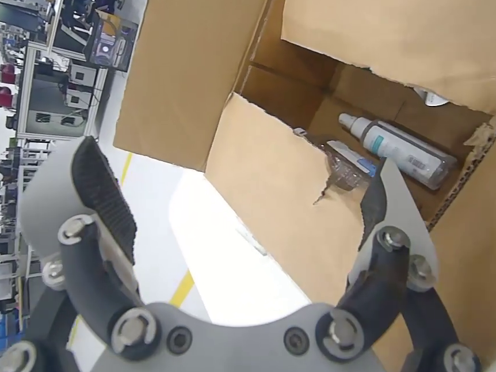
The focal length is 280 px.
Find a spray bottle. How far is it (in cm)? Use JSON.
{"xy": [418, 159], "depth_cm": 29.1}
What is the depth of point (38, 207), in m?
0.081
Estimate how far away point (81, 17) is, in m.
3.049
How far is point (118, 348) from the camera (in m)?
0.055
